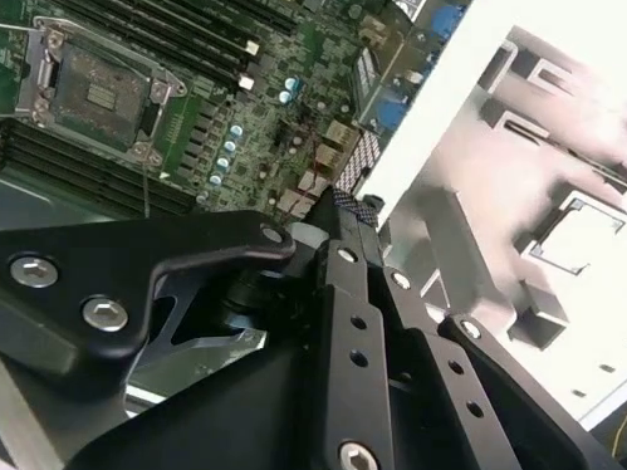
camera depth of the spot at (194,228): 103 millimetres
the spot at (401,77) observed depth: 217 millimetres
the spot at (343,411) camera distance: 72 millimetres
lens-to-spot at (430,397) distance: 91 millimetres
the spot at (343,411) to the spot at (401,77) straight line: 177 millimetres
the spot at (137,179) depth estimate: 369 millimetres
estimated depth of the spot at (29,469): 65 millimetres
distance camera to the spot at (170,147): 355 millimetres
